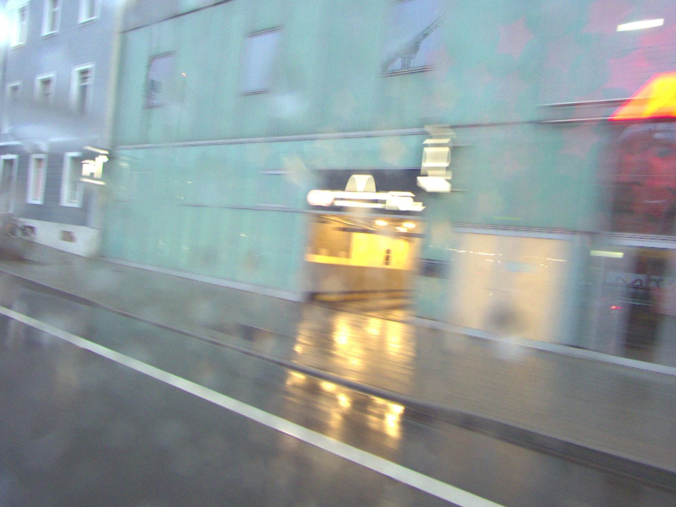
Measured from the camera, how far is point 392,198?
418 inches

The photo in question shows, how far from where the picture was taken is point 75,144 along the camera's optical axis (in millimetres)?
17945

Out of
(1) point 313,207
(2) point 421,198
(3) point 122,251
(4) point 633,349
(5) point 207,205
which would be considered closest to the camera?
(4) point 633,349

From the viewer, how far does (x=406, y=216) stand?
1038cm

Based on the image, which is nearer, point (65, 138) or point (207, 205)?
point (207, 205)

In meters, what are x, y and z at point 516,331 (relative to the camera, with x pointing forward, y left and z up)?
(9.10, -3.81, -1.60)

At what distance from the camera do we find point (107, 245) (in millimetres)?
16845

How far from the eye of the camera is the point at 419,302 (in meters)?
10.2

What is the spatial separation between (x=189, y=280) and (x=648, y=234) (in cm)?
1236

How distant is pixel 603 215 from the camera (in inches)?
333

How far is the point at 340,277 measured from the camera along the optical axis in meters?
14.1

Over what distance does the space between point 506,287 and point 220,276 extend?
859cm

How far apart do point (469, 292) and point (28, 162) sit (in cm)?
2187

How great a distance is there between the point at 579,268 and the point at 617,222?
1052 mm

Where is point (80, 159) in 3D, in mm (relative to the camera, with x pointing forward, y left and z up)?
(18127, 11489, 4027)

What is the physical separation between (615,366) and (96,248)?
17760 mm

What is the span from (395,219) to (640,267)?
17.0 feet

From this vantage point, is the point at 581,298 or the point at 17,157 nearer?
the point at 581,298

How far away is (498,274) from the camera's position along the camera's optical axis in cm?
933

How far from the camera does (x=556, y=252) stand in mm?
8825

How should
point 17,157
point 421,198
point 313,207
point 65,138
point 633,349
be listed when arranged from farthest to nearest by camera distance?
point 17,157
point 65,138
point 313,207
point 421,198
point 633,349

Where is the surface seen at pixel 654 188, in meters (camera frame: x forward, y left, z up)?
(8.13, -5.88, 1.16)

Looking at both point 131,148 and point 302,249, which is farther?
point 131,148
